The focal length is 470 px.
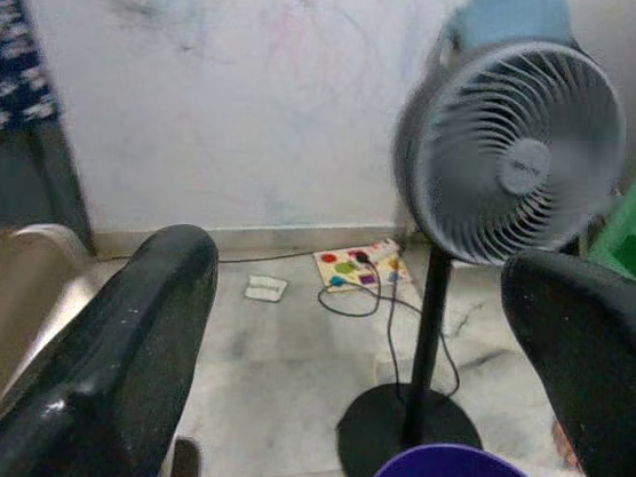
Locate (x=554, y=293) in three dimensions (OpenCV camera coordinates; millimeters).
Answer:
(43, 10, 83)

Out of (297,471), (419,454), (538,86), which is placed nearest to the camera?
(538,86)

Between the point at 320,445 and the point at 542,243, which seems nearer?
the point at 542,243

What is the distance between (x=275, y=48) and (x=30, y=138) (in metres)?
0.602

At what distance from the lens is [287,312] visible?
47.58 inches

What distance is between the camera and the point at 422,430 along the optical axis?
87.8 centimetres

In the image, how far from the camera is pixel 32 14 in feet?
3.513

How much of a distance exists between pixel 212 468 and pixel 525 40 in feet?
2.797

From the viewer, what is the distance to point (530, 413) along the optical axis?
973 mm

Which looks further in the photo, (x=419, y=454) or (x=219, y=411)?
(x=219, y=411)

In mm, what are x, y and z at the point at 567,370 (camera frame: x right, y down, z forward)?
(43, 23, 79)

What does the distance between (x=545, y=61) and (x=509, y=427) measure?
0.767m

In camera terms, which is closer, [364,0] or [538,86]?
[538,86]

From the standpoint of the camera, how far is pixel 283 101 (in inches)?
48.36

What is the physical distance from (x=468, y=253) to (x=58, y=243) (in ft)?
1.337

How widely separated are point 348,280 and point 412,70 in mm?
600

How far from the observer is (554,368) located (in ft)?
0.274

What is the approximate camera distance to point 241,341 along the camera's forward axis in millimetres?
1122

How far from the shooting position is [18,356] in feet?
0.812

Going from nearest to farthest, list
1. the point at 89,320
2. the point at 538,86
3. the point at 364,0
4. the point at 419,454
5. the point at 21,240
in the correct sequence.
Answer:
the point at 89,320 → the point at 21,240 → the point at 538,86 → the point at 419,454 → the point at 364,0

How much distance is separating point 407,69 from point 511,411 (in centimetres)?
87.0

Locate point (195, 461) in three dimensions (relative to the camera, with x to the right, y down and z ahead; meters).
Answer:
(-0.124, 0.225, 0.476)

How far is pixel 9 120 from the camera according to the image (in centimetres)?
90.7
